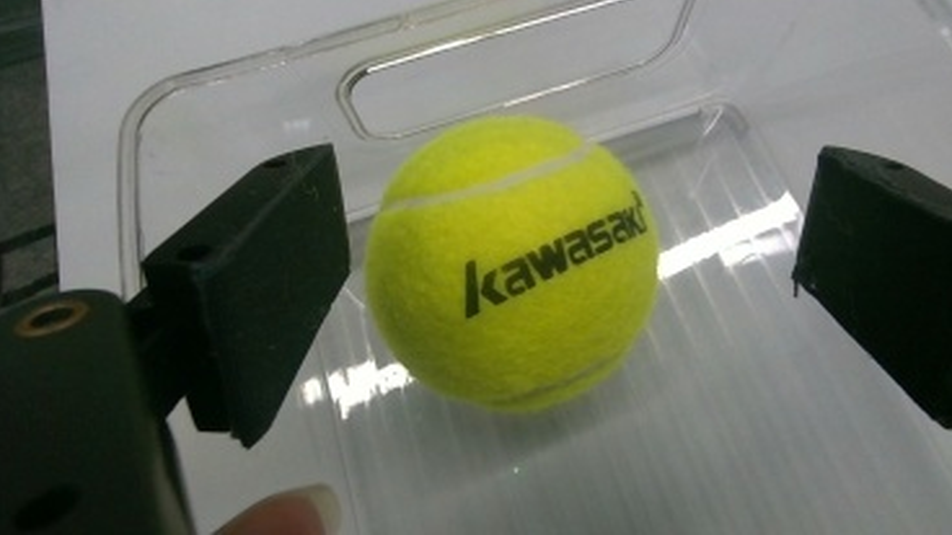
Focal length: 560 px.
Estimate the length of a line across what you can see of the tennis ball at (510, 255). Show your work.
Actual size ≈ 6.0 cm
Edge pixels: (510, 117), (510, 409)
Apparent size = 409 - 117 = 292 px
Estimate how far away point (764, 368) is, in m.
0.152
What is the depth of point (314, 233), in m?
0.090
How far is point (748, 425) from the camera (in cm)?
14.7
